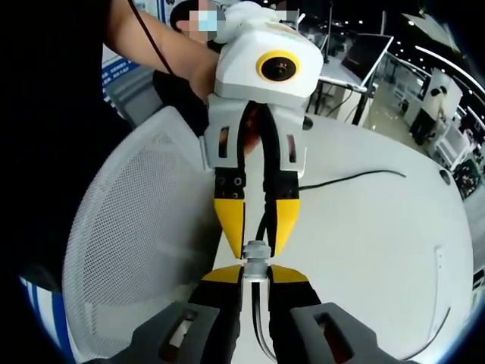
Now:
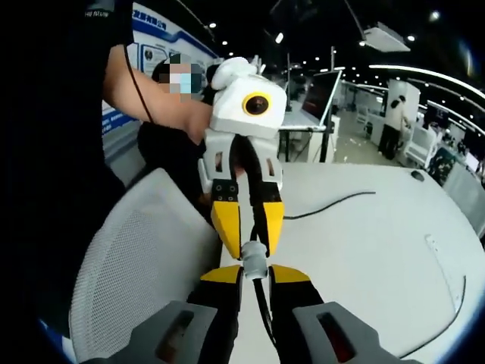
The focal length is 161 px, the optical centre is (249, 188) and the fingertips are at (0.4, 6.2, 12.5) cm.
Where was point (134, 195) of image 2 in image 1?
[136, 138]
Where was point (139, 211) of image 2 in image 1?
[141, 156]
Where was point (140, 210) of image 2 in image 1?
[142, 155]
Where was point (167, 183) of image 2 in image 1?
[177, 123]
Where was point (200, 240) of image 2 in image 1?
[209, 192]
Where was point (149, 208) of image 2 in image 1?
[154, 152]
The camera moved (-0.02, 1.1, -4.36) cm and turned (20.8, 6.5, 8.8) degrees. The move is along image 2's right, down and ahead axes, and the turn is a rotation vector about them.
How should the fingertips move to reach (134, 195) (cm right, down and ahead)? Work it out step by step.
Match in image 1: (136, 138)
Lens distortion: significant, but it mostly cancels in the depth
With the camera's turn undone = (136, 138) rotated by (-20.8, -6.5, -8.8) degrees = (108, 216)
Parallax in x = 108 − 134 = -26 px
Pixels from centre = 108 − 249 = -141 px
Depth = (focal length × move right − pixels from centre × move ahead) ÷ parallax = (161 × (-0.02) − (-141) × (-4.36)) ÷ (-26) = (-3.22 − 614.76) ÷ (-26) = -617.98 ÷ (-26) = 23.8 cm
Right of the camera ≈ -21.0 cm
Down from the camera ≈ 1.2 cm
Offset = (right, down, depth) − fingertips = (-21.0, 1.2, 23.8) − (0.4, 6.2, 12.5) = (-21.4, -5.0, 11.3) cm
Between the fingers? no
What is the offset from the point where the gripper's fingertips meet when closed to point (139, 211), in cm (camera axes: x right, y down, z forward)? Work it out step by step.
Match in image 1: (141, 156)
Lens distortion: too large to triangulate
Depth ≈ 23.7 cm
Right of the camera ≈ -19.9 cm
Down from the camera ≈ 4.1 cm
Offset = (right, down, depth) − fingertips = (-19.9, 4.1, 23.7) − (0.4, 6.2, 12.5) = (-20.3, -2.1, 11.2) cm
Between the fingers? no
